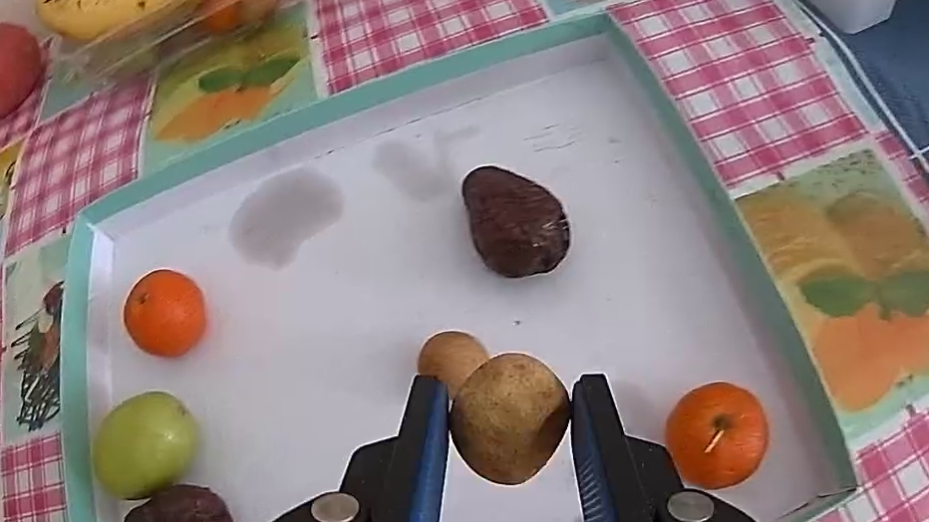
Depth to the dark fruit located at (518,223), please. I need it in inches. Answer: I'd say 8.7 in.
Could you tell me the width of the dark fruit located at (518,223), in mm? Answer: My estimate is 36 mm.
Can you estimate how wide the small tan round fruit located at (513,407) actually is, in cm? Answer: Looks like 2.4 cm.
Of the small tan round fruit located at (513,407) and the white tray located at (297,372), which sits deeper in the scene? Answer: The white tray, by depth.
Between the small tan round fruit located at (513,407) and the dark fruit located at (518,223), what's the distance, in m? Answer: Close to 0.118 m.
